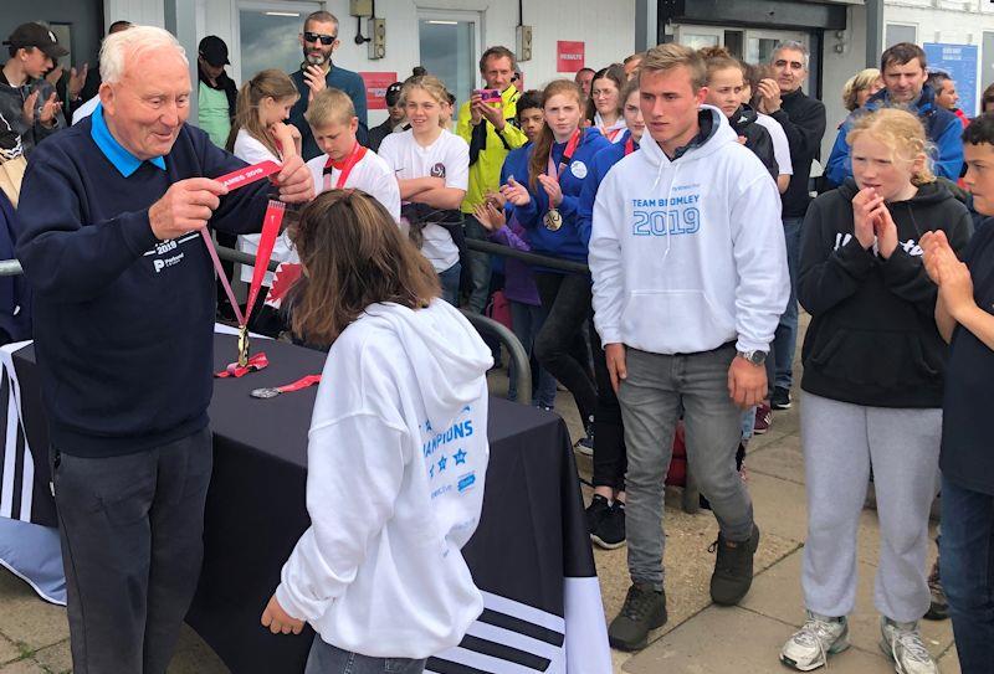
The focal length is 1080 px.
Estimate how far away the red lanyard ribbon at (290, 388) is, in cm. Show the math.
Edge pixels: (250, 396), (321, 377)
Real span ≈ 22.0 cm
Span in the image = sqrt((321 - 250)^2 + (396 - 377)^2) = 73 px
Distance from the camera = focal length * real span / span in the image = 1080 * 22.0 / 73 = 325.5 cm
